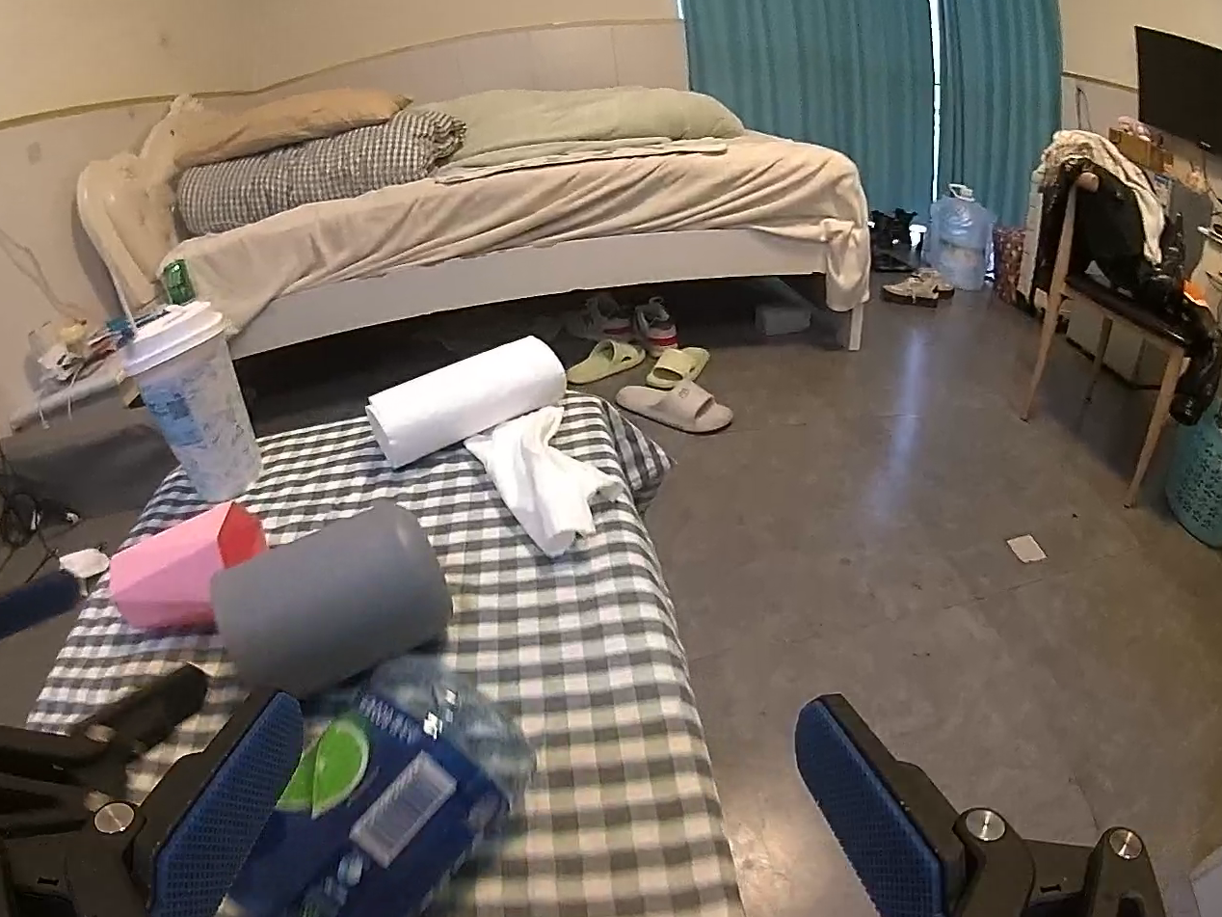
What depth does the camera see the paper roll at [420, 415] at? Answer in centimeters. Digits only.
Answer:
39.6
